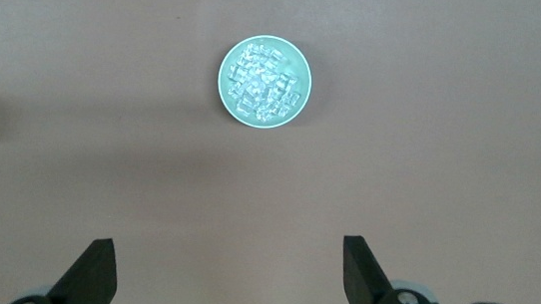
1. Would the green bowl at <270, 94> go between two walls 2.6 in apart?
No
